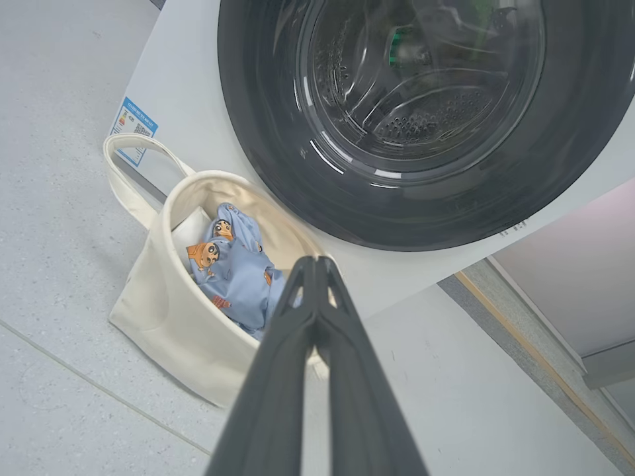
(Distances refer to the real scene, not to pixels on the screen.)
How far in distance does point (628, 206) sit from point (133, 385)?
179.1 centimetres

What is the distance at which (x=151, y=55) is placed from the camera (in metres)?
0.49

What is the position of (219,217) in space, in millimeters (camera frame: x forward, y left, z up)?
(504, 152, 31)

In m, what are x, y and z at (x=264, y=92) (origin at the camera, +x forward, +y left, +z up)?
(0.456, 0.075, 0.206)

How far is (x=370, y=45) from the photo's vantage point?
0.43m

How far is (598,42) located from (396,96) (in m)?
0.23

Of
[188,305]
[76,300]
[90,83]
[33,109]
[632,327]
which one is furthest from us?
[632,327]

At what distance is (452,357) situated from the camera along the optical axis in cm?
114.5

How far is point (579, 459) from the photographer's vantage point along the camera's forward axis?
140.8cm

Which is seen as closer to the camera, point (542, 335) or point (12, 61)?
point (12, 61)

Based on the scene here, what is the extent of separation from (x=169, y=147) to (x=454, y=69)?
18.52 inches

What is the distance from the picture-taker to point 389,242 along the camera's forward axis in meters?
0.51

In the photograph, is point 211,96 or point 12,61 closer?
point 211,96

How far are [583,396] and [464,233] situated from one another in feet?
6.15

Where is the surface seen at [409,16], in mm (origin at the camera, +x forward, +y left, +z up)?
(396, -116, 282)

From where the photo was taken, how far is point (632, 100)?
35.8cm

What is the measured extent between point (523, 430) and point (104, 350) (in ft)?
4.72

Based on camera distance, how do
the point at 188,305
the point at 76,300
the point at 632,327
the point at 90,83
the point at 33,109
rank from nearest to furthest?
the point at 188,305 → the point at 76,300 → the point at 33,109 → the point at 90,83 → the point at 632,327

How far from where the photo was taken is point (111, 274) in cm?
51.3

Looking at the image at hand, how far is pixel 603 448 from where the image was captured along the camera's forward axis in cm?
167.8

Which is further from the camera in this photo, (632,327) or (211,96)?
(632,327)

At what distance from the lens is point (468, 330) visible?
135.3 cm

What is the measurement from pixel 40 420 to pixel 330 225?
0.44m
